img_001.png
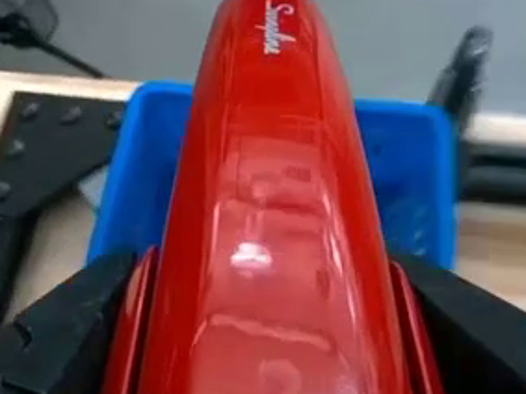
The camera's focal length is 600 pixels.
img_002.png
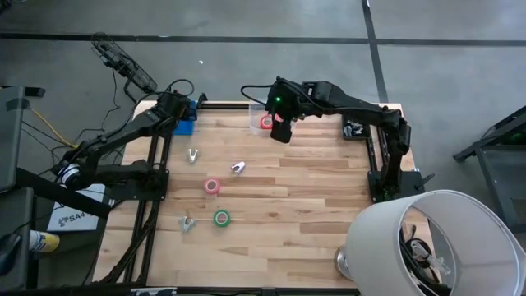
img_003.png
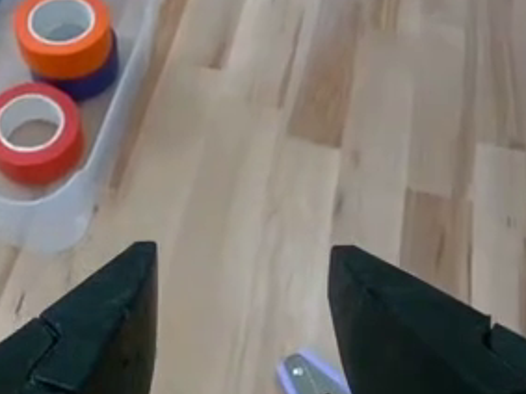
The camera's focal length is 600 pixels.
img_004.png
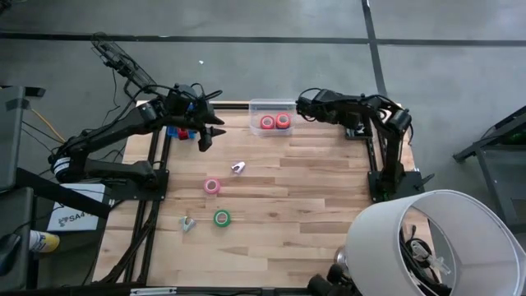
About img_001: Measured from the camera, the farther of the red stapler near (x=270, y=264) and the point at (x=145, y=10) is the point at (x=145, y=10).
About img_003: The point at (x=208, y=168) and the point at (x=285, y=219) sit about 61mm from each other.
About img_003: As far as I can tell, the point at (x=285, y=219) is 387mm from the camera.
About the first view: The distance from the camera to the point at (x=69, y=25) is 1431mm.
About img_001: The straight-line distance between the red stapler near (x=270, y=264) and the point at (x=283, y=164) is 20mm.
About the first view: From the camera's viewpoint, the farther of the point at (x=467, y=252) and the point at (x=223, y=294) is the point at (x=467, y=252).
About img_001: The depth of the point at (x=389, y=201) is 235mm.
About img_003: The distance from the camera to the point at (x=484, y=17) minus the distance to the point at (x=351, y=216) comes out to 101mm.
